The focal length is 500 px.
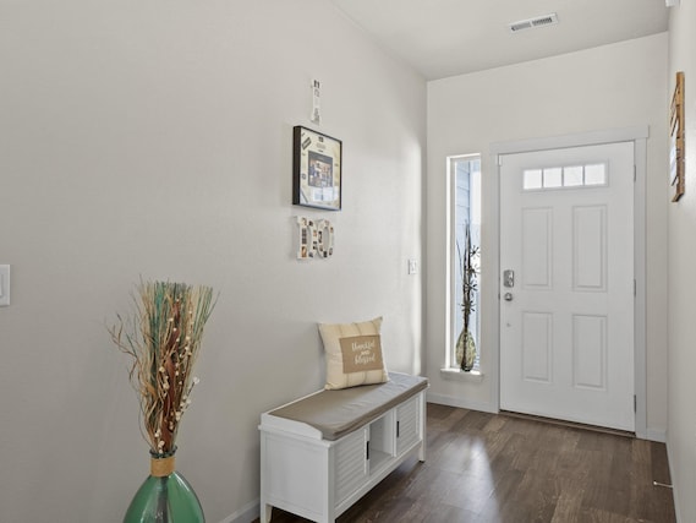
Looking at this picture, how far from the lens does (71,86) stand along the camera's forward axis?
62.0 inches

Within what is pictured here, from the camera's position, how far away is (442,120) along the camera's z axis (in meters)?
4.23

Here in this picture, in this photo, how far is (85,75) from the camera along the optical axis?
5.29ft

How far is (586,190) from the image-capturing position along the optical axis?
3649 mm

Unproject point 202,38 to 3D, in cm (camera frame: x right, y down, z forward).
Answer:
(-61, -93, 206)

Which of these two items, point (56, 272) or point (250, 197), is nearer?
point (56, 272)

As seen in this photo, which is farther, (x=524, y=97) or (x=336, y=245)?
(x=524, y=97)

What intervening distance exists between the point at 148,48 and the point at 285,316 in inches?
53.4

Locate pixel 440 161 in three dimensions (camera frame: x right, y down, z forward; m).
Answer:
(0.78, -0.85, 4.23)

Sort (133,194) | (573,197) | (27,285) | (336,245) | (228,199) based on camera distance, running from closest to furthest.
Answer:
(27,285) → (133,194) → (228,199) → (336,245) → (573,197)

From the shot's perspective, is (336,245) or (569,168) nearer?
(336,245)

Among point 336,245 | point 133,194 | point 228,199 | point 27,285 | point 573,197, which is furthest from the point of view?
point 573,197

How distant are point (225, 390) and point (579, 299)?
2.72m

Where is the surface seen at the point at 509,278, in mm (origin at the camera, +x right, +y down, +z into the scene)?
(1265, 134, 3942)

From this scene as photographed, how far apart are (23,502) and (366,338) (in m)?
1.80

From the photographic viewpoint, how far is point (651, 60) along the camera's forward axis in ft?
11.4

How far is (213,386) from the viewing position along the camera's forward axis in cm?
209

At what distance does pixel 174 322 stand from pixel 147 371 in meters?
0.17

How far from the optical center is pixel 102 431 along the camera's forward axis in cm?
168

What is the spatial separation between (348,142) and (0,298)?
217cm

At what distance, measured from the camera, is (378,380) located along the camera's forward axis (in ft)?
9.34

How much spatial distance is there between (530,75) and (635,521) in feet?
9.94

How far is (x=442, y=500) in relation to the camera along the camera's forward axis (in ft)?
8.36
